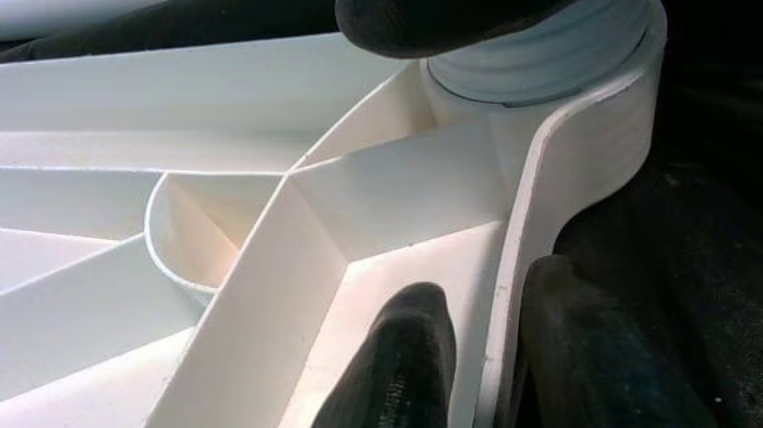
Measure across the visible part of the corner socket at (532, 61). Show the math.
Actual size ≈ 4.7 cm
Edges: (457, 95), (653, 8)
Size in pixels = √((653 - 457)² + (95 - 8)²) = 214 px
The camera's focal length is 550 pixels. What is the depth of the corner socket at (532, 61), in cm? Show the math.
Distance from the camera = focal length · actual size / size in pixels = 550 · 4.7 / 214 = 12.1 cm
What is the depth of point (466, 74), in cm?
12.6
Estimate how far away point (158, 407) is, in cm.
9.8
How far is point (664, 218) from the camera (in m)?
0.133
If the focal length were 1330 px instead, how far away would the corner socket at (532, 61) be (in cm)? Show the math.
Distance from the camera = focal length · actual size / size in pixels = 1330 · 4.7 / 214 = 29.2 cm
